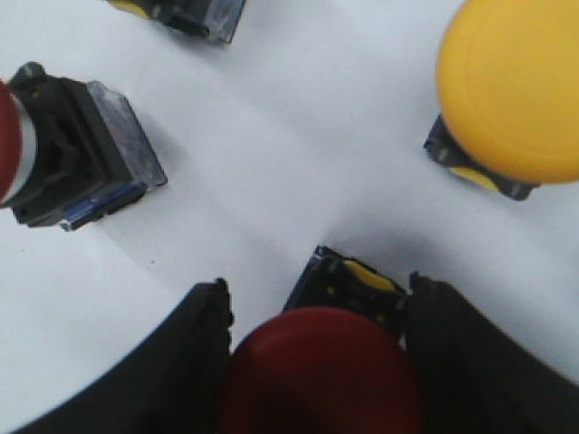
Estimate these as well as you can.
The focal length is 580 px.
Which has more distance from the camera: the yellow button at 554,69 or point 274,87? Tell me briefly. Point 274,87 is deeper.
please estimate depth for the red mushroom button at 319,398
Use a full sentence. The camera is 0.104 m from the red mushroom button at 319,398.
Quick one: depth of point 432,315? Tell me briefly. Its depth is about 0.111 m.
Who's farther from the camera here, point 549,35 or point 51,275? Tell me briefly. point 51,275
Depth comparison between point 518,310 and point 458,356: which is farther? Tell me briefly. Point 518,310, it's more distant.
Estimate the distance between the camera and point 390,244. Tell me briefly. Depth: 0.175 m.
